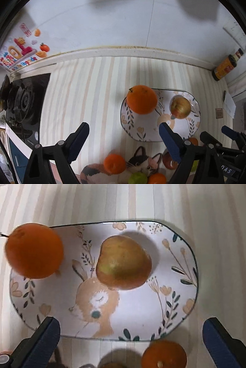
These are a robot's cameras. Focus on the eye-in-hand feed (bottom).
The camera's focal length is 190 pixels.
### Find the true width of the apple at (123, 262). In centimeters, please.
approx. 6.5 cm

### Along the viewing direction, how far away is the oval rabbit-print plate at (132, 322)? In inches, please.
approx. 9.7 in

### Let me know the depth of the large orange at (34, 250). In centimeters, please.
approx. 21.8 cm

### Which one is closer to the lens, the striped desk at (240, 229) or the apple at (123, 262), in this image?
the apple

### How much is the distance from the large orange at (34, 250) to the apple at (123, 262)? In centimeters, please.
approx. 11.4 cm

